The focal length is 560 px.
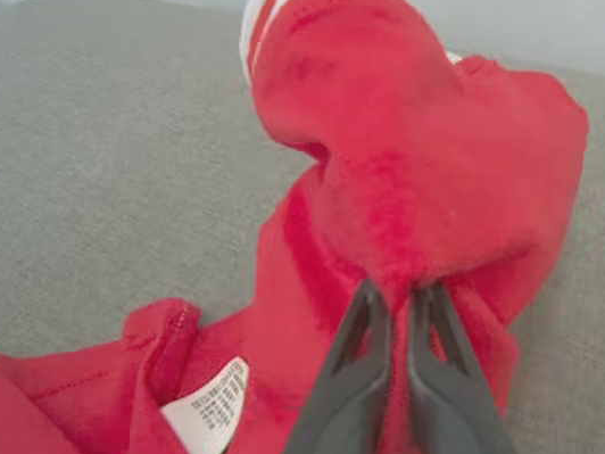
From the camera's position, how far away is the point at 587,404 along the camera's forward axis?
0.559ft

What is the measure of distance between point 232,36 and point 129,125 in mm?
111

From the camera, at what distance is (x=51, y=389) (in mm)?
223

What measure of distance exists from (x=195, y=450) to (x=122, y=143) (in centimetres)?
20.5

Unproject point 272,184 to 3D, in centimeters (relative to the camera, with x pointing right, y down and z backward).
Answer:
(-1.4, -2.1, -28.4)

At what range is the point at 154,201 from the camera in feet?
0.97

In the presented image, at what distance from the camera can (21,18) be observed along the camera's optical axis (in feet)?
1.80

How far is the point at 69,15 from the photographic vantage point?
0.52 meters

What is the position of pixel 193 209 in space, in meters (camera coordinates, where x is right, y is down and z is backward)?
(-0.051, -0.008, -0.284)

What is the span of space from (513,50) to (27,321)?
42.8 centimetres

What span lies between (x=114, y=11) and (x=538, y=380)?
0.46 m

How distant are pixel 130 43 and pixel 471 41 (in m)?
0.29

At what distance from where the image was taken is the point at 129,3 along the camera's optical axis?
0.51 meters

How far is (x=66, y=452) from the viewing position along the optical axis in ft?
0.64

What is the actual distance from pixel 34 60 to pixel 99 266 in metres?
0.25

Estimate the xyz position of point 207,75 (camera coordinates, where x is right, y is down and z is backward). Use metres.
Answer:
(-0.059, -0.097, -0.377)

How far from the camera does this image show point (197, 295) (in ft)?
0.81

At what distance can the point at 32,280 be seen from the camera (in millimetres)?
285
